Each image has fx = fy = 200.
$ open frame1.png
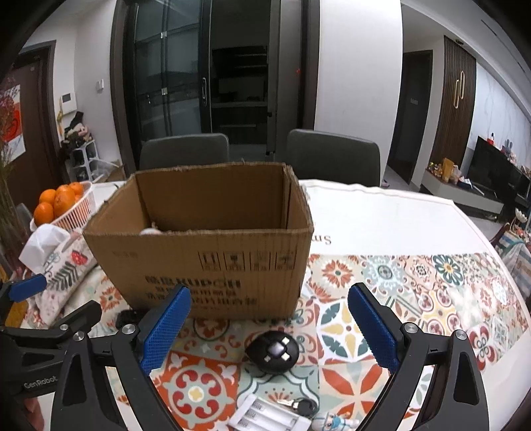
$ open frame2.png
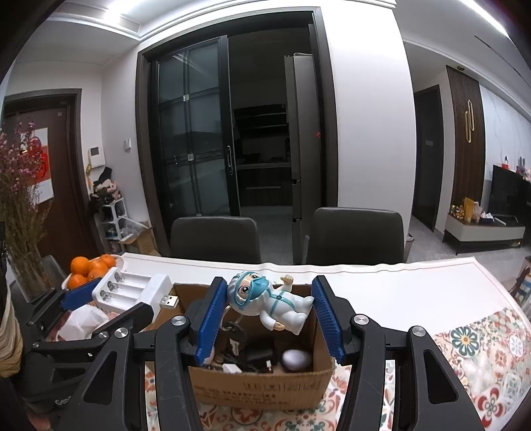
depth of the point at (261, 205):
336.4 cm.
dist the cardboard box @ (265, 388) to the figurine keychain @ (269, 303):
14.5 cm.
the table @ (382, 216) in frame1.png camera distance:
44.1 cm.
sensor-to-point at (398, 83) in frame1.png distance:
89.2 cm.
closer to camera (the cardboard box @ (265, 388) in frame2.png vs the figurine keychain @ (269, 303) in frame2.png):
The figurine keychain.
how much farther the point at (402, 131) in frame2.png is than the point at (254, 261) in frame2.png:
35.7 cm.
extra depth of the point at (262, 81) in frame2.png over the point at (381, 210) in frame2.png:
197.2 cm.
